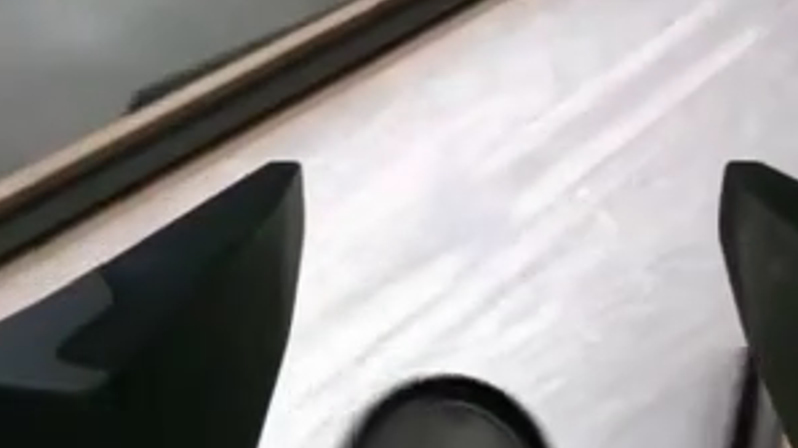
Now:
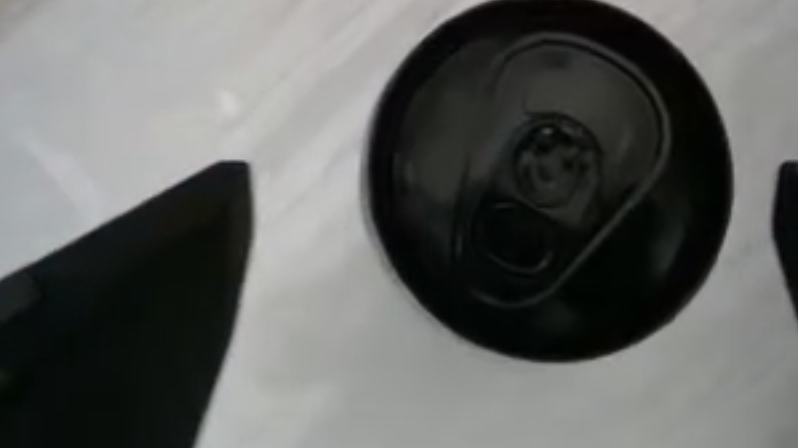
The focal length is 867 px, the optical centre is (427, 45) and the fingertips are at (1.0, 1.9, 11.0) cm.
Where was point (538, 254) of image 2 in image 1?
out of view
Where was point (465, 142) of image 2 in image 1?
out of view
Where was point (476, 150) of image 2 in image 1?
out of view
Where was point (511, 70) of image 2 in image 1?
[434, 425]
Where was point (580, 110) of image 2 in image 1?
out of view
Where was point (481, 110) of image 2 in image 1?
out of view
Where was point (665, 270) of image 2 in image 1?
out of view
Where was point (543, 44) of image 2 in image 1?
[456, 409]
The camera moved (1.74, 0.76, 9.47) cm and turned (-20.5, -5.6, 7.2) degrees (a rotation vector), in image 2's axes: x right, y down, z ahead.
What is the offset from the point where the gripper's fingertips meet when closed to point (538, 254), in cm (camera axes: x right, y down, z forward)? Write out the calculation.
In image 1: out of view, so can't triangulate
Estimated depth ≈ 12.4 cm
Right of the camera = (x - centre x) · depth / focal length = (538 - 427) · 12.4 / 867 = 1.6 cm
Down from the camera = (y - centre y) · depth / focal length = (254 - 45) · 12.4 / 867 = 3.0 cm
Offset = (right, down, depth) - fingertips = (1.6, 3.0, 12.4) - (1.0, 1.9, 11.0) = (0.6, 1.1, 1.4) cm
Would the fingertips close on that exact spot? maybe
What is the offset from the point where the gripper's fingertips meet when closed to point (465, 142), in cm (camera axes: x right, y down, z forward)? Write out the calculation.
In image 1: out of view, so can't triangulate
Estimated depth ≈ 12.7 cm
Right of the camera = (x - centre x) · depth / focal length = (465 - 427) · 12.7 / 867 = 0.6 cm
Down from the camera = (y - centre y) · depth / focal length = (142 - 45) · 12.7 / 867 = 1.4 cm
Offset = (right, down, depth) - fingertips = (0.6, 1.4, 12.7) - (1.0, 1.9, 11.0) = (-0.4, -0.5, 1.7) cm
Would the fingertips close on that exact spot? no
